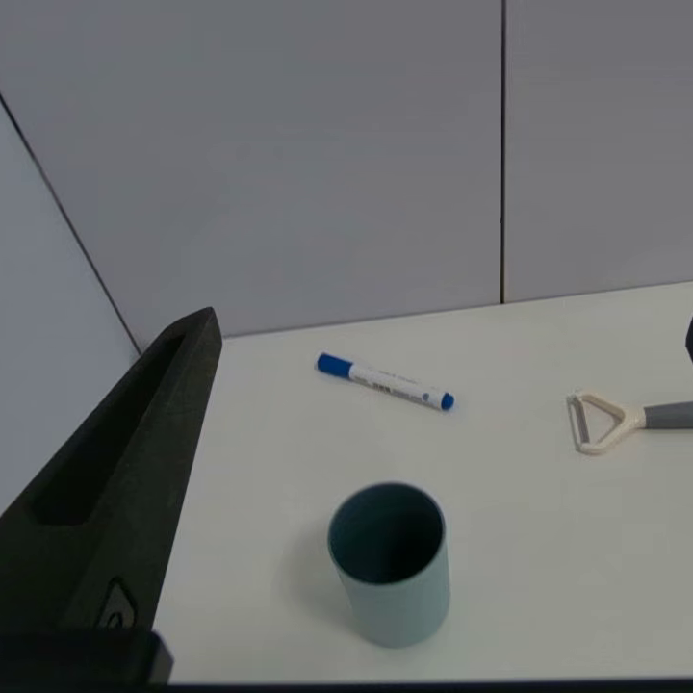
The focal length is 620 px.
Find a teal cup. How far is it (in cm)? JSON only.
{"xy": [387, 526], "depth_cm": 42.5}
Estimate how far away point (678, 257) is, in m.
0.651
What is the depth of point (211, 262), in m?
0.611
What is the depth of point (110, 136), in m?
0.512
